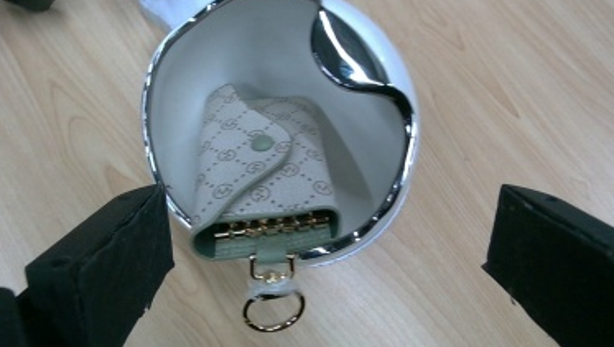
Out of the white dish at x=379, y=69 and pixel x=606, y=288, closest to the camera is pixel x=606, y=288.
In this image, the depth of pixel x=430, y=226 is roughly 25.8 centimetres.
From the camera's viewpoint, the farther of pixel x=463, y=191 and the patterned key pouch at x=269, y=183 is pixel x=463, y=191.
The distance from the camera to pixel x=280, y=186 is 15.5 centimetres.
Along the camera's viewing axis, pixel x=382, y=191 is 15.7 centimetres out.
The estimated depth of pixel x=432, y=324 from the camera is 24.2 centimetres.
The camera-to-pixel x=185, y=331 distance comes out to 21.6 centimetres.
